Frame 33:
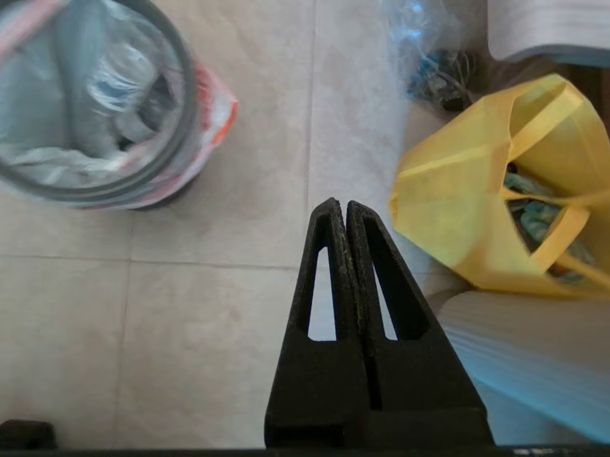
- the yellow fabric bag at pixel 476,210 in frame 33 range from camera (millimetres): 577
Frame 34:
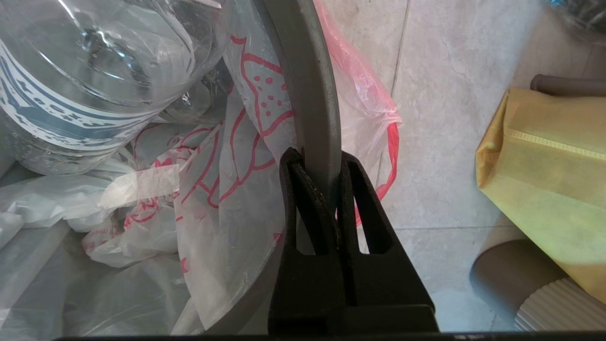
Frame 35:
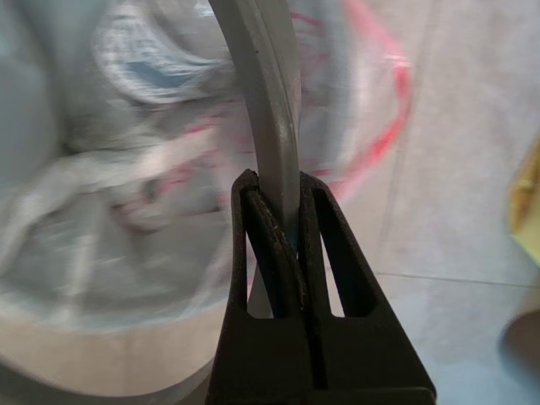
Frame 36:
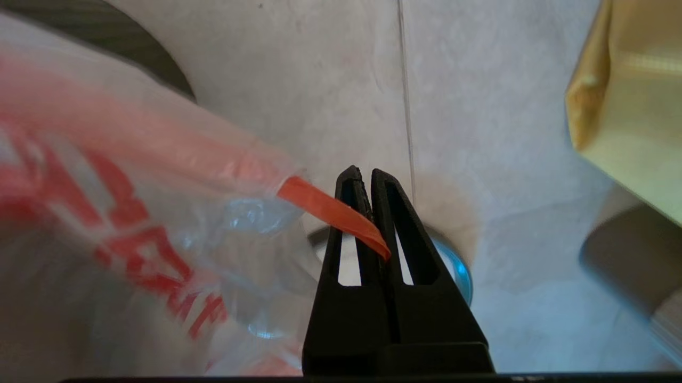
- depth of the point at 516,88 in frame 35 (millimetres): 505
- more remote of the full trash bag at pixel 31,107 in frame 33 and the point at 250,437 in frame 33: point at 250,437 in frame 33
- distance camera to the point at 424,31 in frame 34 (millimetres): 376
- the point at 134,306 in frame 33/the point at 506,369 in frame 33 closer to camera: point at 506,369 in frame 33
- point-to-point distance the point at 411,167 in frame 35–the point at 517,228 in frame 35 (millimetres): 157
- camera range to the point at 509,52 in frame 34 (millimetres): 408
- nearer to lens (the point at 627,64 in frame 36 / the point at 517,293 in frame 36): point at 627,64 in frame 36
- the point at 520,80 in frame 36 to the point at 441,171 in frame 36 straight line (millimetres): 108
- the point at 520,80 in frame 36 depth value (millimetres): 304
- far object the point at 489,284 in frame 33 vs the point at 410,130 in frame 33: point at 410,130 in frame 33
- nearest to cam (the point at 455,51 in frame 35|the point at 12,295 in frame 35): point at 12,295 in frame 35
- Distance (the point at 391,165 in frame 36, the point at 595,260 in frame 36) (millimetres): 296
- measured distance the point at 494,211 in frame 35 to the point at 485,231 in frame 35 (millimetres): 28
